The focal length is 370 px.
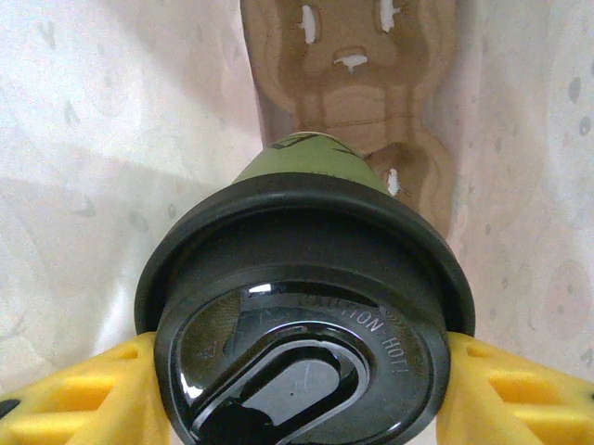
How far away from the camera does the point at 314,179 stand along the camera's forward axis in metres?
0.077

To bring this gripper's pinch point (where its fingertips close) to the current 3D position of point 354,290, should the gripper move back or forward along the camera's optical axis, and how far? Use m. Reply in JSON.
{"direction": "back", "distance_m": 0.024}

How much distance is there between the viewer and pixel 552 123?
12.2 cm

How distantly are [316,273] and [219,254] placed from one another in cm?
2.1

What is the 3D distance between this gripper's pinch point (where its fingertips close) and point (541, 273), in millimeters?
94

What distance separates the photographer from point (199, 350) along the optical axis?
8.0 centimetres

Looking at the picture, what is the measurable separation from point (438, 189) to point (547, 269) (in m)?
0.094

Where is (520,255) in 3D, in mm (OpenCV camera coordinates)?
(89, 13, 144)

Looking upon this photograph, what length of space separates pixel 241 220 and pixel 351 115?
14.6cm

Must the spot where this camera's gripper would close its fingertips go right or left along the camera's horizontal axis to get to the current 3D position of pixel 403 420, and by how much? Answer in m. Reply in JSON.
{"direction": "right", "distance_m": 0.024}

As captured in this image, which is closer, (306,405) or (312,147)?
(306,405)

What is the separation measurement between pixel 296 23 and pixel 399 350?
0.188m

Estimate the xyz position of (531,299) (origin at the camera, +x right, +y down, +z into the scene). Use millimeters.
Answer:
(87, 29, 135)

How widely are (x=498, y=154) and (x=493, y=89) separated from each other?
0.031m

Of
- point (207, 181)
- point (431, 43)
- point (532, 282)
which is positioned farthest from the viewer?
point (431, 43)

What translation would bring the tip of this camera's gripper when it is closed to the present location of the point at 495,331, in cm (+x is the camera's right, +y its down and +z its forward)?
(8.8, 1.5, 7.0)

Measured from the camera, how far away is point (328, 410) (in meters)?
0.085

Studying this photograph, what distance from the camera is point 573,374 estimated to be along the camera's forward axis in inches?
4.37

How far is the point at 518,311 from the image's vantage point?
145 millimetres

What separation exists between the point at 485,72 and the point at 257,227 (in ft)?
0.515

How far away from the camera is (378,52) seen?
21.1 cm

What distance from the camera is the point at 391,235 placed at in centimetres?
8.0

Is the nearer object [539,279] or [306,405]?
[306,405]

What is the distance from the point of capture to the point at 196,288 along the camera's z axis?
0.071m

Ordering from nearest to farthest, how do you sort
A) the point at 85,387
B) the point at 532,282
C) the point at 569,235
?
the point at 85,387, the point at 569,235, the point at 532,282

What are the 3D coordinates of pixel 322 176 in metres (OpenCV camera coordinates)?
(0.005, -0.010, 0.078)

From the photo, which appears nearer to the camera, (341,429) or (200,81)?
(341,429)
